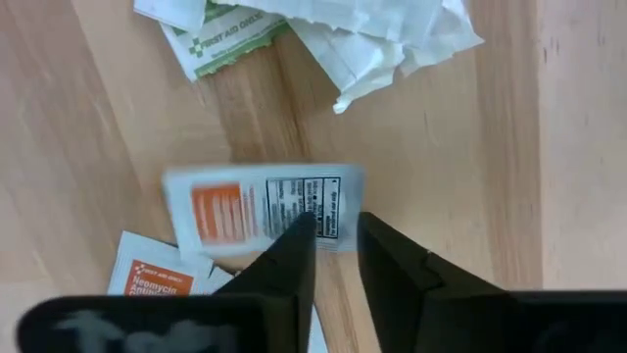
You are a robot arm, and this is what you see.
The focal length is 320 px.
Point (455, 191) is at a depth of 10.7 cm.
The real-world distance between point (383, 100) and point (179, 90) is approximately 6.2 cm.
Of the pair point (383, 100) and point (274, 265), the one farther out is point (383, 100).
Straight-line distance, point (183, 290) to point (390, 27): 10.9 cm.
Point (183, 290) is at a depth of 11.6 cm.
